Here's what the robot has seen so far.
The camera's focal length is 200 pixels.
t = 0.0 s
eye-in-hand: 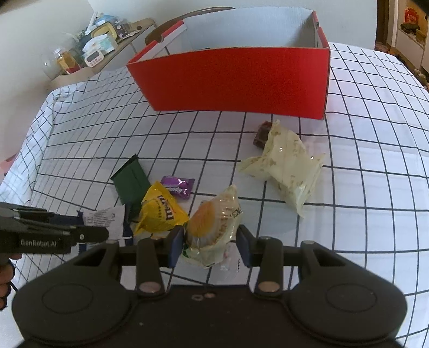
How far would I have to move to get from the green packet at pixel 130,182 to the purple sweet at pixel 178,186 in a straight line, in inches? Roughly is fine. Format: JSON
{"value_in": 3}
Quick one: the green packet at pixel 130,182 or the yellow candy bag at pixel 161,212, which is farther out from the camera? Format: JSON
{"value": "green packet"}
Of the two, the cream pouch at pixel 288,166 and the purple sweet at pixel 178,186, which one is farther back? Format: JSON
{"value": "purple sweet"}
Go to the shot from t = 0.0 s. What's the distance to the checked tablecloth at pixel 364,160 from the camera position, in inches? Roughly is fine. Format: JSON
{"value_in": 8}
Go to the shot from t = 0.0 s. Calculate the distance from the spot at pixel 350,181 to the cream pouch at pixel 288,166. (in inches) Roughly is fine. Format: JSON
{"value_in": 3}
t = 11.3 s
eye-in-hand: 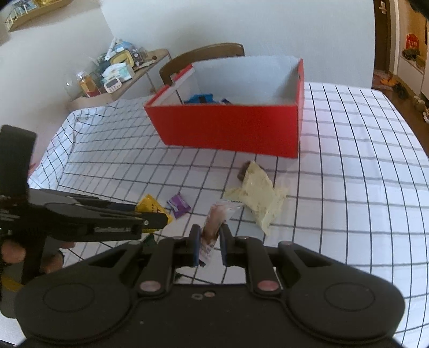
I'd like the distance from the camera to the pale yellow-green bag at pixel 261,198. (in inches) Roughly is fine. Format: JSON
{"value_in": 10}
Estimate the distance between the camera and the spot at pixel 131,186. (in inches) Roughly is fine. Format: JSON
{"value_in": 15}
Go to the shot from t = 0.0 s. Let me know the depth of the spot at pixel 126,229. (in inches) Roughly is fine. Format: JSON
{"value_in": 8}
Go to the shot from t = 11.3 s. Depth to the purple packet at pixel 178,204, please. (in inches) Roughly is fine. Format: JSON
{"value_in": 12}
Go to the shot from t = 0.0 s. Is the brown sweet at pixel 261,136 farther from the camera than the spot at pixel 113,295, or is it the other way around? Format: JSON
{"value": "brown sweet at pixel 261,136"}
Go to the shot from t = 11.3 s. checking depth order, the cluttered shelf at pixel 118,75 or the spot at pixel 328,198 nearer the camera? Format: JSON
{"value": "spot at pixel 328,198"}
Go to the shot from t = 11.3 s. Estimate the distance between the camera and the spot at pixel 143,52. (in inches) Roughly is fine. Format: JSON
{"value_in": 41}
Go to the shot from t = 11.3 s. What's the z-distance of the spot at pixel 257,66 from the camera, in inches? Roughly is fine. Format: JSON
{"value_in": 15}
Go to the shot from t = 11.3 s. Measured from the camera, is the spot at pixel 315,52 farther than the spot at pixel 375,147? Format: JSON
{"value": true}
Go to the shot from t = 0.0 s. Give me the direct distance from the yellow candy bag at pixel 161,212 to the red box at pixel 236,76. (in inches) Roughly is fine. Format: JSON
{"value_in": 7}
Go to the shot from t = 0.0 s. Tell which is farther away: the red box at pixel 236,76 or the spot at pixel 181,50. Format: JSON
{"value": "spot at pixel 181,50"}
